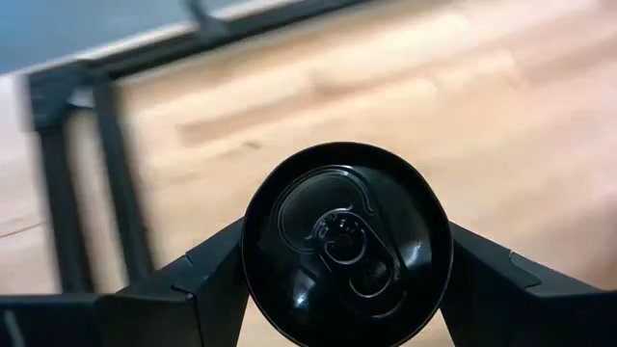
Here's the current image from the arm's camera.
Distance, the point at <137, 45> to the black-topped can seen at <345, 243>? 33.7 centimetres.
How far is the black-topped can seen at <345, 243> from me, looking through this camera? 8.3 centimetres.
Report the depth value at the point at <137, 45>. 31.8 centimetres.
